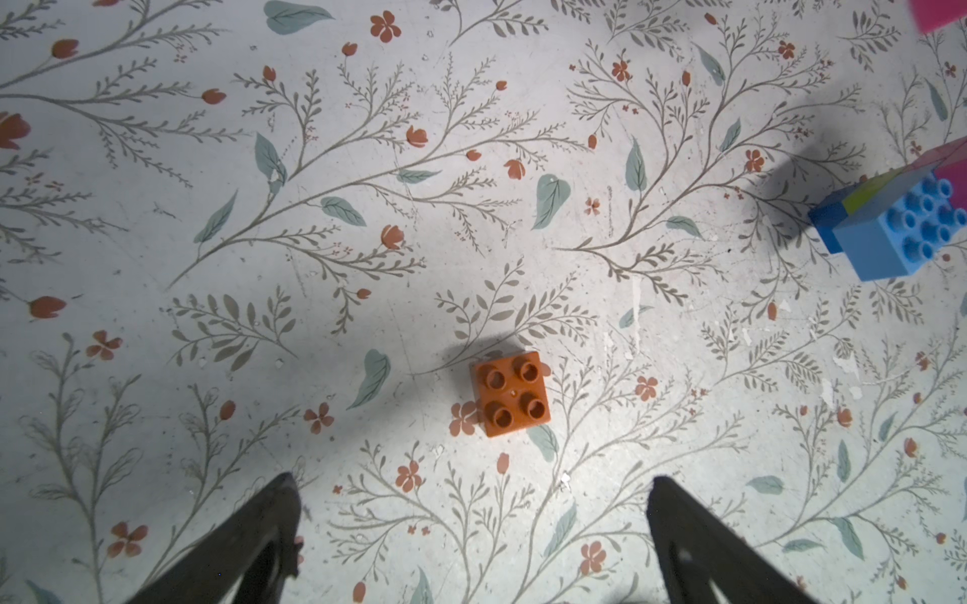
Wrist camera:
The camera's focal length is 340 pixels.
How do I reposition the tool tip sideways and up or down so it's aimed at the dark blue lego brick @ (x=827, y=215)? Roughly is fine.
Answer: 23 centimetres to the right, then 4 centimetres up.
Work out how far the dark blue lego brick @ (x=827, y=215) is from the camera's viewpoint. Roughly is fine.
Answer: 22 centimetres.
